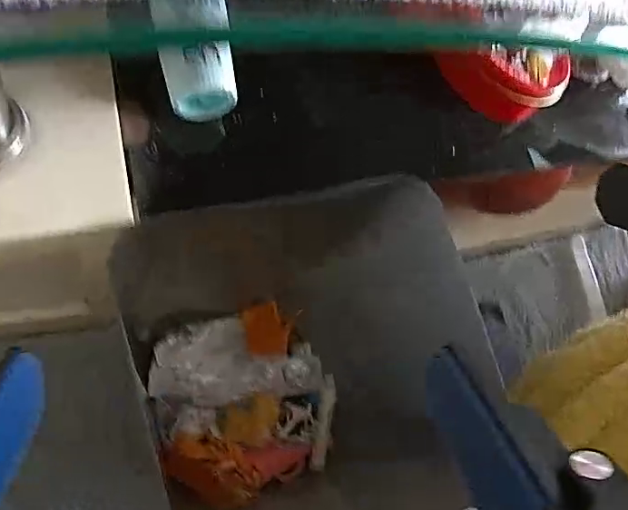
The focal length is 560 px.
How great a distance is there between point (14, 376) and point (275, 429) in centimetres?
38.7

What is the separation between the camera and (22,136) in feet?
0.87

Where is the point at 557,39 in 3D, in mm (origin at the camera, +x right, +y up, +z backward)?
(96, 79, -189)

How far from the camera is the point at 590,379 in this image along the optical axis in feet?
1.19

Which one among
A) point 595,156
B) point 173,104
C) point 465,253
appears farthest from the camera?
point 465,253

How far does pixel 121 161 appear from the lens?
0.940 ft

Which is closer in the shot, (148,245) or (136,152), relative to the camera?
(148,245)

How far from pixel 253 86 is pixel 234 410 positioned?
0.867 ft

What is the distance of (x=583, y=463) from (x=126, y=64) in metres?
0.32

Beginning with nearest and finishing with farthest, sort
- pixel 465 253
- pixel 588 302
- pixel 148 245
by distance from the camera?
pixel 148 245 → pixel 465 253 → pixel 588 302

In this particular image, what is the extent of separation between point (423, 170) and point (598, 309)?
1.446 feet

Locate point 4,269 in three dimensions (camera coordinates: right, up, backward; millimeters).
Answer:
(-174, -11, -284)

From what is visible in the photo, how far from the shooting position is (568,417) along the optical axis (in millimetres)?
356

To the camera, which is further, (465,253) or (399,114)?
(465,253)

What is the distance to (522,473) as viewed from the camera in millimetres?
78

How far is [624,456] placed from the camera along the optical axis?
0.30 m

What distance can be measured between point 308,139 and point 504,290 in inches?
14.79

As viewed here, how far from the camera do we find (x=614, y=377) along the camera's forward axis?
0.34m

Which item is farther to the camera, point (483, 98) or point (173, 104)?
point (483, 98)

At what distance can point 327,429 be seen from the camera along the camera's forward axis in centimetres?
47.0

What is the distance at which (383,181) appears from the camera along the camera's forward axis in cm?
32.6

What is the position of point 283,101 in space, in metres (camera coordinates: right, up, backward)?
(-0.018, 0.097, -0.345)

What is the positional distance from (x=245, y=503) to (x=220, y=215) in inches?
9.63
